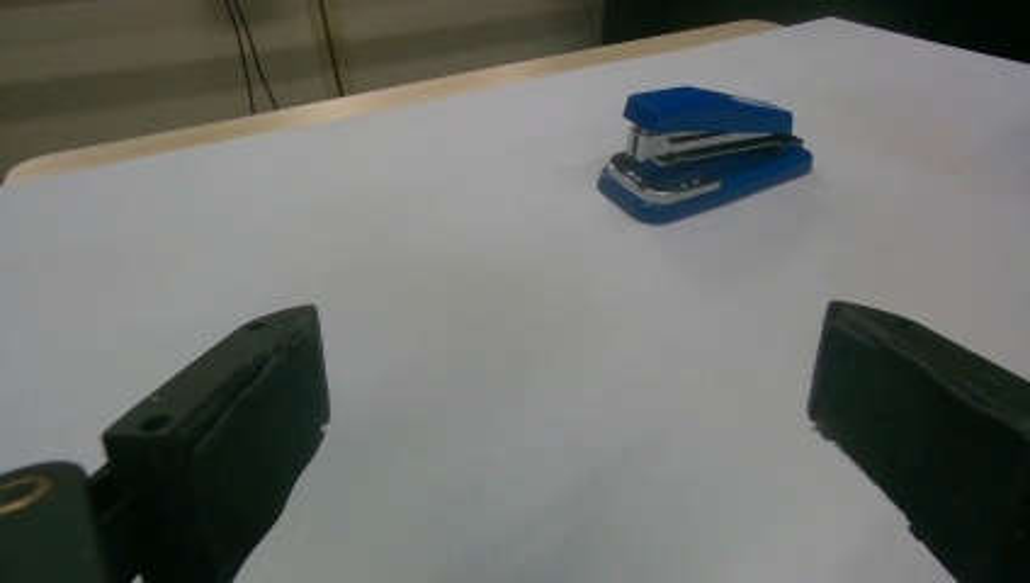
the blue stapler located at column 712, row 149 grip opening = 2.6 in.
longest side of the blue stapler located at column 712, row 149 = 4.5 in.
